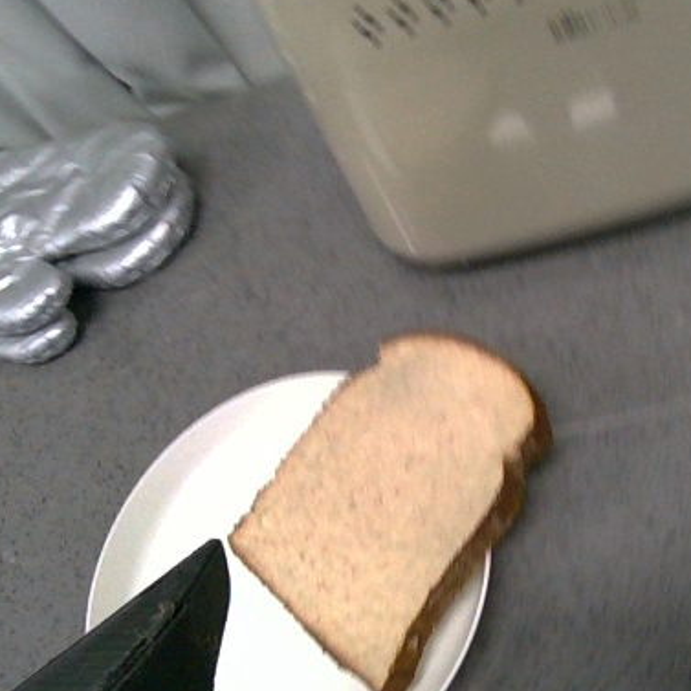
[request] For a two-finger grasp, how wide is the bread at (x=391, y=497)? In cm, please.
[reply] 13.3 centimetres
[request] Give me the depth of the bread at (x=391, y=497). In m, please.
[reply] 0.298 metres
